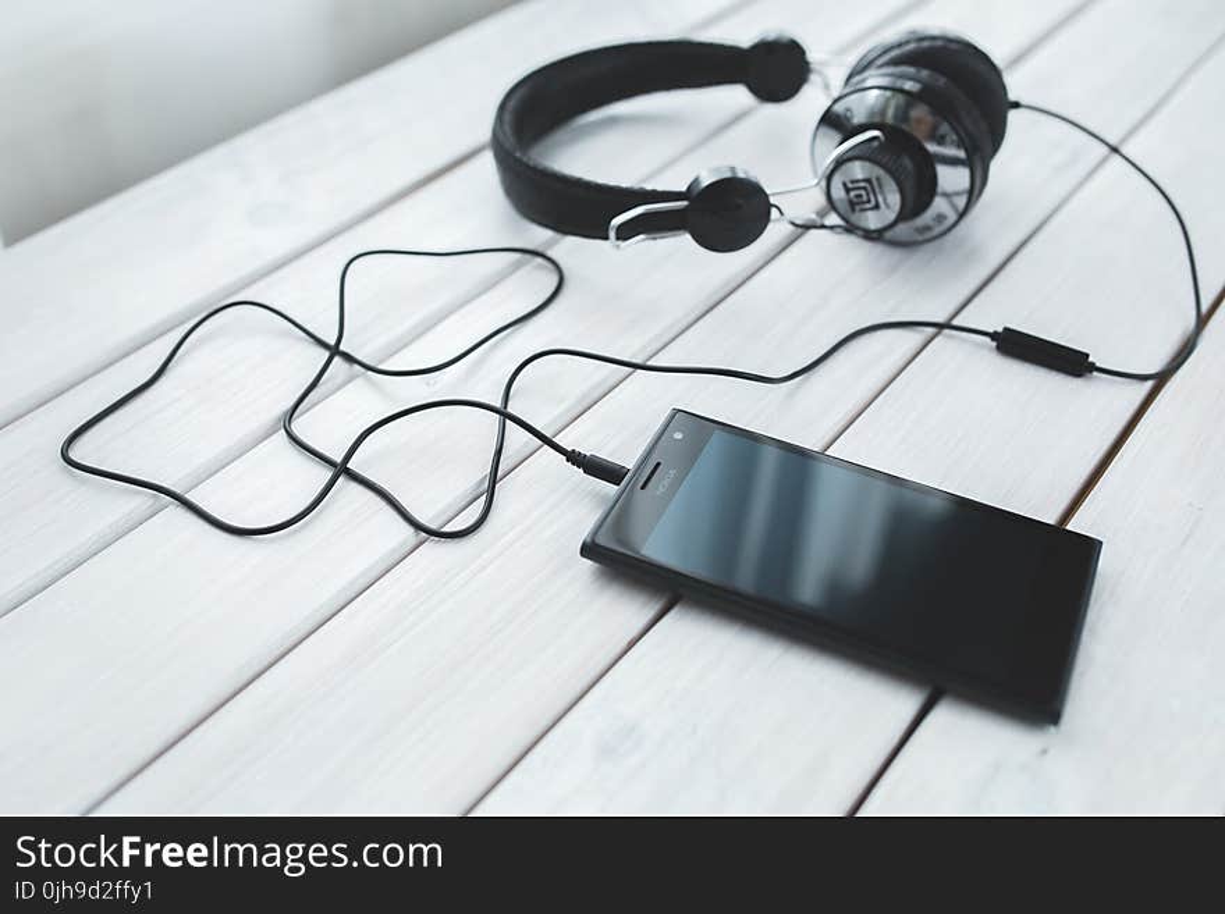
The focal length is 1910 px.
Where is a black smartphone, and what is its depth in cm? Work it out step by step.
Position in the image: (858, 559)
Edge pixels: (624, 484), (1079, 635)
Size in pixels = sqrt((1079 - 624)^2 + (635 - 484)^2) = 479 px
True size: about 13.5 cm
Depth = focal length * true size / size in pixels = 1910 * 13.5 / 479 = 53.8 cm
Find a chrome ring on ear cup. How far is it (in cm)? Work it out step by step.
Position in the image: (927, 127)
Edge pixels: (855, 77), (972, 205)
Size in pixels = sqrt((972 - 855)^2 + (205 - 77)^2) = 173 px
True size: about 5.7 cm
Depth = focal length * true size / size in pixels = 1910 * 5.7 / 173 = 62.9 cm
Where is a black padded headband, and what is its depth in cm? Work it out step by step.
Position in the image: (607, 88)
Edge pixels: (501, 180), (788, 38)
Size in pixels = sqrt((788 - 501)^2 + (180 - 38)^2) = 320 px
True size: about 11.9 cm
Depth = focal length * true size / size in pixels = 1910 * 11.9 / 320 = 71.0 cm
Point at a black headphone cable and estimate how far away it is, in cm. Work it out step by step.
Position in the image: (503, 411)
Edge pixels: (60, 452), (1196, 285)
Size in pixels = sqrt((1196 - 60)^2 + (452 - 285)^2) = 1148 px
True size: about 35.9 cm
Depth = focal length * true size / size in pixels = 1910 * 35.9 / 1148 = 59.7 cm
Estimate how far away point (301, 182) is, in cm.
70.0
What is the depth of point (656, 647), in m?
0.528
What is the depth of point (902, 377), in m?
0.606
